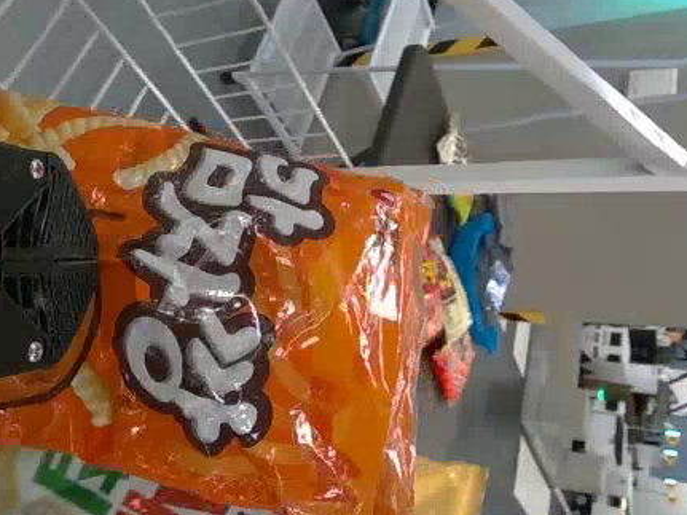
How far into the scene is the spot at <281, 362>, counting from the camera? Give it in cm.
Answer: 16
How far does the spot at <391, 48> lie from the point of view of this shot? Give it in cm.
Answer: 189
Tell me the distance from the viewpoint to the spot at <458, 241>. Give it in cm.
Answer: 154
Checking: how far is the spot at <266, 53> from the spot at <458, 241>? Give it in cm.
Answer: 93
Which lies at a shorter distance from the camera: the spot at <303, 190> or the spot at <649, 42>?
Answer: spot at <303, 190>
